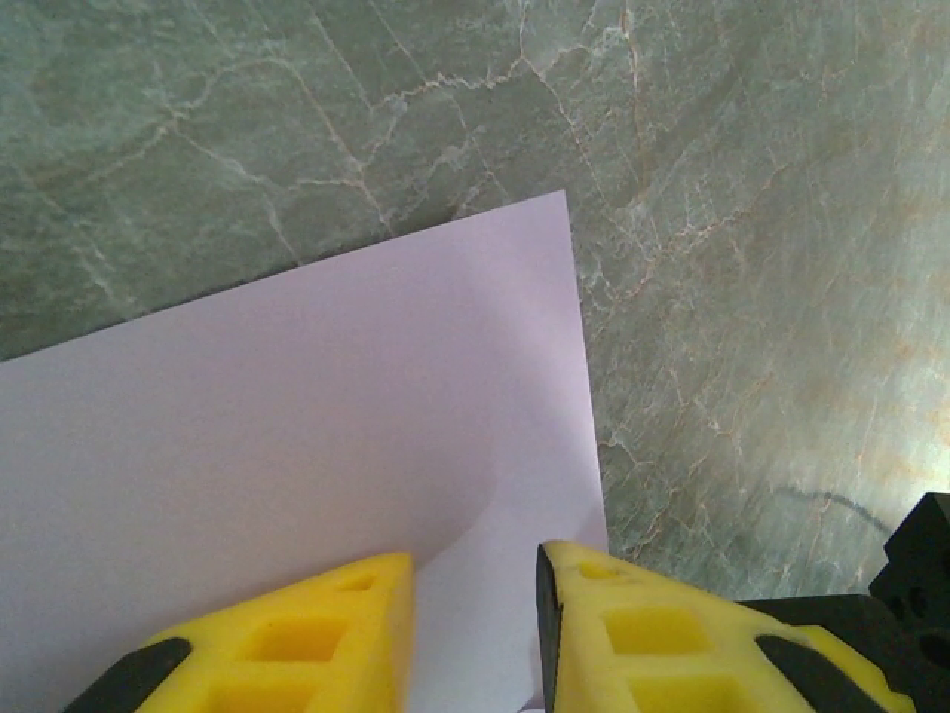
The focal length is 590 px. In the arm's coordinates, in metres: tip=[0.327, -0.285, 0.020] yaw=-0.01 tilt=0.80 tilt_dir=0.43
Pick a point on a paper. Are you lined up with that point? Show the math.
Paper: pixel (210, 452)
Spot straight below the gripper: (438, 554)
Offset right in the picture ≈ -0.036 m
Offset up in the picture ≈ 0.026 m
Picture right, in the arm's axes = (cos(yaw), sin(yaw)) = (cos(-0.01), sin(-0.01)) = (1.000, -0.010)
Picture up, in the arm's axes = (-sin(yaw), cos(yaw)) = (0.010, 1.000)
Move = offset right × picture right + offset up × picture up = -0.036 × (1.000, -0.010) + 0.026 × (0.010, 1.000) = (-0.036, 0.026) m
New position = tip + move = (0.327, -0.285) + (-0.036, 0.026) = (0.291, -0.259) m
Length of the move = √((-0.036)² + 0.026²) = 0.044 m
Lined up (within 0.02 m)? 0.044 ≥ 0.02, so no
